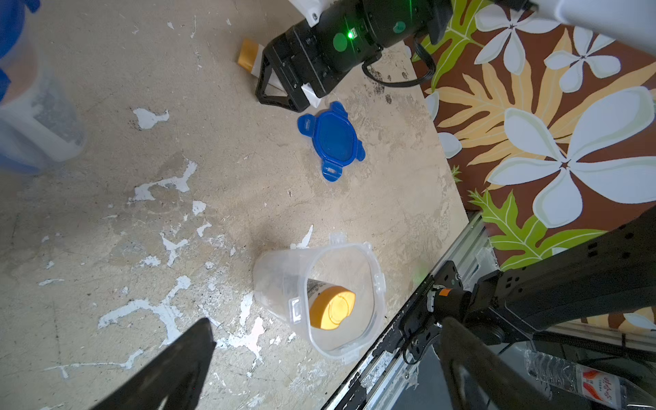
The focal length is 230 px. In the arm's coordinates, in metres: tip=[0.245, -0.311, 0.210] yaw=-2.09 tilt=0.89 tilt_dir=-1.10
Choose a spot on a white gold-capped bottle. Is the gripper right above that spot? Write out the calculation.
White gold-capped bottle: pixel (332, 308)
Going straight down, the gripper lands at: (225, 289)
Gap right in the image ≈ 0.058 m
Gap up in the image ≈ -0.007 m
Image right, in the arm's axes = (cos(yaw), sin(yaw)) = (cos(-2.09), sin(-2.09)) = (-0.496, -0.868)
Image up, in the arm's axes = (-sin(yaw), cos(yaw)) = (0.868, -0.496)
Move = gap right × image right + gap up × image up = 0.058 × (-0.496, -0.868) + (-0.007) × (0.868, -0.496) = (-0.035, -0.047) m
New position = tip + move = (0.245, -0.311) + (-0.035, -0.047) = (0.210, -0.358) m
Distance to move = √((-0.035)² + (-0.047)²) = 0.059 m
Lined up (within 0.02 m)? 0.059 ≥ 0.02, so no
